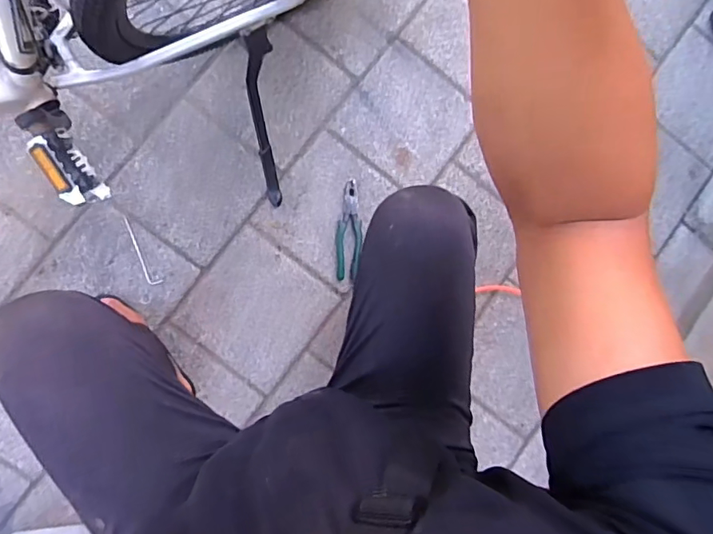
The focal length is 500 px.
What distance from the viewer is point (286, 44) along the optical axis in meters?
1.03

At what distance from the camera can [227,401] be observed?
996mm

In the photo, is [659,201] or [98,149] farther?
[659,201]

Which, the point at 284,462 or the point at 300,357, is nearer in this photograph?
the point at 284,462

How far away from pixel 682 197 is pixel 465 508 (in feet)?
3.77

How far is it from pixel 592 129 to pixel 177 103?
914mm

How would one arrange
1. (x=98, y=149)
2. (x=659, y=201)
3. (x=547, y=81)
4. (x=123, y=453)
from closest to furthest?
(x=547, y=81)
(x=123, y=453)
(x=98, y=149)
(x=659, y=201)

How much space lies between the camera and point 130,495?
0.52 meters

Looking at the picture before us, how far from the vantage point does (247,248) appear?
100.8 cm

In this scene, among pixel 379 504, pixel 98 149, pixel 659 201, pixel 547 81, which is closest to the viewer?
pixel 547 81

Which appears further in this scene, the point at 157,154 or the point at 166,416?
the point at 157,154

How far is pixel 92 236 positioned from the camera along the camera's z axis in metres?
0.97

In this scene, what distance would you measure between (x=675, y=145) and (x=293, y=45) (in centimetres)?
87.6

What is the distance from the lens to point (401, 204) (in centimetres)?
56.0

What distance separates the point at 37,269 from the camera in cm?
95.1

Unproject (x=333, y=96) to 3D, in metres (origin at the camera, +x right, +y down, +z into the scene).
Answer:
(-0.047, -0.353, 1.041)

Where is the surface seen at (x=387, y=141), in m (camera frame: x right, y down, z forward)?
(0.065, -0.263, 1.057)

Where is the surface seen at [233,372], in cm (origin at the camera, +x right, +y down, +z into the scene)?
(-24.5, 21.0, 99.7)

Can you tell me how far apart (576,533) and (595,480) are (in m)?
0.03

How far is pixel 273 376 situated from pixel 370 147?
0.51m

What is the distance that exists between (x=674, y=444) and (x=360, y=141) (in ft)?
2.93

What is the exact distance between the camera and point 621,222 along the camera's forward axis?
0.961 feet

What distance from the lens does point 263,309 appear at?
1.01 m
